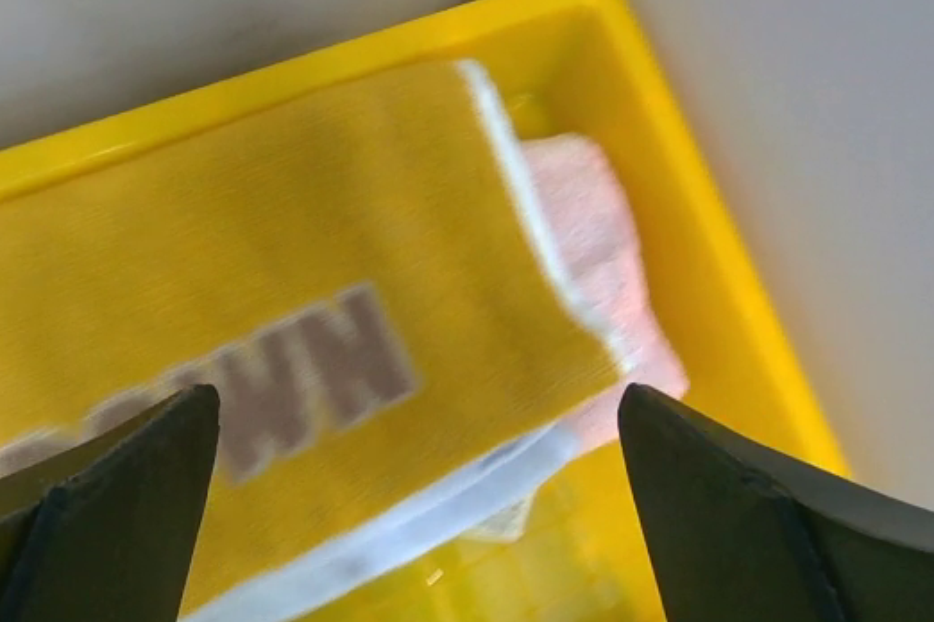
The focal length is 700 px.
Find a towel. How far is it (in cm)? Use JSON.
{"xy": [337, 258], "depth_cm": 20.5}
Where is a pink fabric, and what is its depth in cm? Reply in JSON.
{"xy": [580, 192], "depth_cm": 24.7}
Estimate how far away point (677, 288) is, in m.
0.245
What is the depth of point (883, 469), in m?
0.227
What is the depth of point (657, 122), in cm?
23.0
